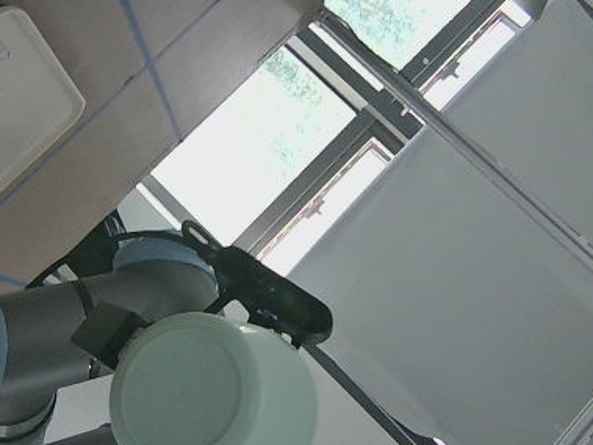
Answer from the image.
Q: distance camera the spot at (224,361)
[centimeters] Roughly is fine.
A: 41 centimeters
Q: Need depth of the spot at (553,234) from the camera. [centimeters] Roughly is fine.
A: 172 centimeters
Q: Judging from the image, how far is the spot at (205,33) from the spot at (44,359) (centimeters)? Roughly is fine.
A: 67 centimeters
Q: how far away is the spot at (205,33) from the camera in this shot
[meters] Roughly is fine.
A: 1.07 meters
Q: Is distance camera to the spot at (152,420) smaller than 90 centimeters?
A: Yes
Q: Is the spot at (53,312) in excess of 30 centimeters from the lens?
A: Yes
